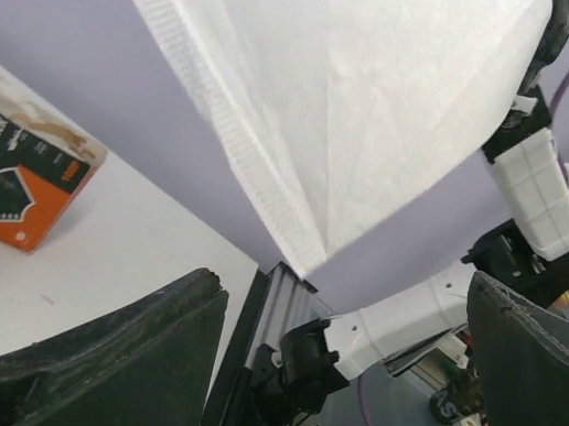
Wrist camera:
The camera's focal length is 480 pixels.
Is the coffee filter located at (358, 87) further back in the scene than the spot at pixel (362, 358)? Write 1 for yes and 0 for no.
0

Is the spot at pixel (245, 124) further back in the scene than the spot at pixel (532, 416)? Write 1 for yes and 0 for no.
1

Is the spot at pixel (93, 207) further back in the scene than the spot at pixel (219, 224)? Write 1 for yes and 0 for no.
0

Is the spot at pixel (328, 68) further back in the scene than the spot at pixel (82, 170)? Write 1 for yes and 0 for no.
0

